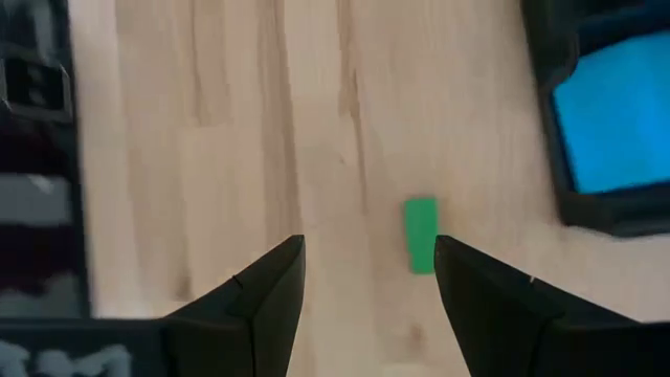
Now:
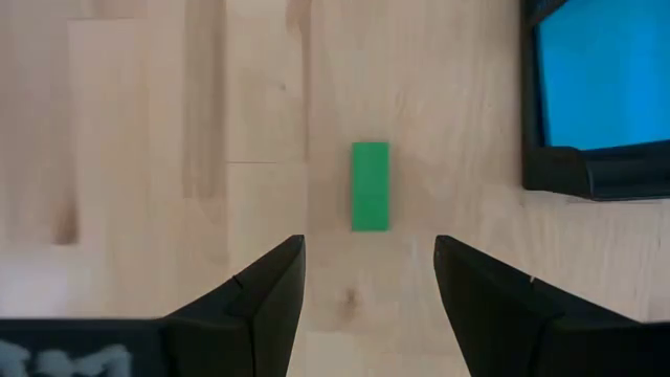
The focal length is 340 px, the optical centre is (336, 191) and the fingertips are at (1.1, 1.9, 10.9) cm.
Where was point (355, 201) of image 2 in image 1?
[411, 249]
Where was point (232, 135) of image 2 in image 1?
[304, 202]
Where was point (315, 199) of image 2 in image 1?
[377, 250]
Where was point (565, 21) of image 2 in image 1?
[579, 86]
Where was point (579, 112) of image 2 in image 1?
[602, 159]
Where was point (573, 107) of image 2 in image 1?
[595, 155]
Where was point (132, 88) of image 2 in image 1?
[225, 174]
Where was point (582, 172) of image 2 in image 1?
[599, 208]
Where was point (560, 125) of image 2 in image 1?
[586, 171]
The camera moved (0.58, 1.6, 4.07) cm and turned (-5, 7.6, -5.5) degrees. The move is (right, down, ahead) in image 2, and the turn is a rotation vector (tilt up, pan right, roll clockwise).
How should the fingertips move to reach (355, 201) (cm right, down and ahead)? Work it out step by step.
In image 1: (411, 249)
Lens distortion: small
Without the rotation = (411, 249) rotated by (5, -7.6, 5.5) degrees = (360, 223)
Shift in y = 223 - 201 = 22 px
Pixels from centre = 223 - 191 = 32 px
Depth = (focal length * move down - pixels from centre * move ahead) / shift = (340 * 1.6 - 32 * 4.07) / 22 = (544 - 130.24) / 22 = 413.76 / 22 = 18.8 cm
Right of the camera = (x - centre x) * depth / focal length = (355 - 336) * 18.8 / 340 = 1.1 cm
Down from the camera = (y - centre y) * depth / focal length = (201 - 191) * 18.8 / 340 = 0.6 cm
From the fingertips = (right, down, depth) - fingertips = (1.1, 0.6, 18.8) - (1.1, 1.9, 10.9) = (0.0, -1.3, 7.9) cm
Is that point where the fingertips would close? no
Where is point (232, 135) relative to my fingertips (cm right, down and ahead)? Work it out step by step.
In image 1: (304, 202)
Lens distortion: small
Without the rotation = (304, 202) rotated by (5, -7.6, 5.5) degrees = (258, 167)
Shift in y = 167 - 135 = 32 px
Pixels from centre = 167 - 191 = -24 px
Depth = (focal length * move down - pixels from centre * move ahead) / shift = (340 * 1.6 - (-24) * 4.07) / 32 = (544 - (-97.68)) / 32 = 641.68 / 32 = 20.1 cm
Right of the camera = (x - centre x) * depth / focal length = (232 - 336) * 20.1 / 340 = -6.1 cm
Down from the camera = (y - centre y) * depth / focal length = (135 - 191) * 20.1 / 340 = -3.3 cm
From the fingertips = (right, down, depth) - fingertips = (-6.1, -3.3, 20.1) - (1.1, 1.9, 10.9) = (-7.2, -5.2, 9.2) cm
Is that point where the fingertips would close? no
